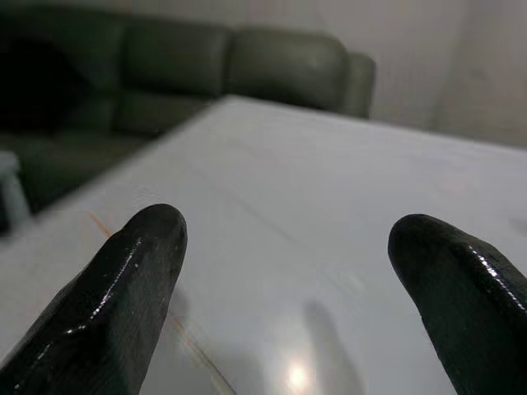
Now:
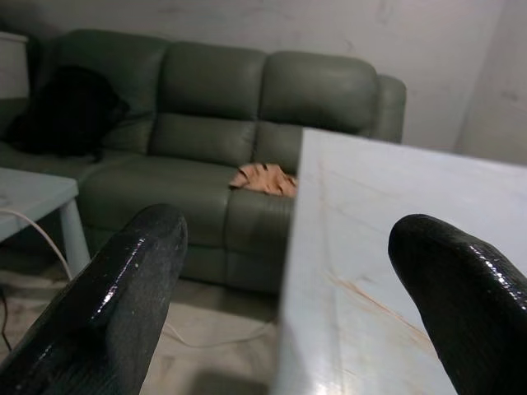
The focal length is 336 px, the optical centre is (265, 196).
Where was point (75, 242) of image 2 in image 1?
[22, 219]
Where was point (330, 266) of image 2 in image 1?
hidden
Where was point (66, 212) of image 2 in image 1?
[6, 187]
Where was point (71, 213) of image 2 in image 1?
[11, 187]
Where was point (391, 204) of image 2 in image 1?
[276, 162]
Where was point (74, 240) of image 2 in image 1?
[20, 217]
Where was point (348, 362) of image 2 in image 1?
hidden
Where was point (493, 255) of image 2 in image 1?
on the gripper
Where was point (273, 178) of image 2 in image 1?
hidden
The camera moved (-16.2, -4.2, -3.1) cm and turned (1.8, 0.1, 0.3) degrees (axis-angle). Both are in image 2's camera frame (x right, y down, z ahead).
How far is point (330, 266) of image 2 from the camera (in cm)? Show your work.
Same point in image 1: hidden, so can't triangulate
Estimated depth ≈ 30.4 cm
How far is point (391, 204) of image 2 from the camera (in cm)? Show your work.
Same point in image 1: (276, 162)
Lens distortion: small
With the camera's turn undone = (276, 162) rotated by (-1.8, -0.1, -0.3) degrees = (275, 173)
Parallax in x = 275 - 391 = -116 px
Pixels from centre = 275 - 265 = 10 px
Depth = (focal length * move right - pixels from centre * move ahead) / parallax = (336 * (-16.2) - 10 * (-3.1)) / (-116) = (-5443.2 - (-31)) / (-116) = -5412.2 / (-116) = 46.7 cm
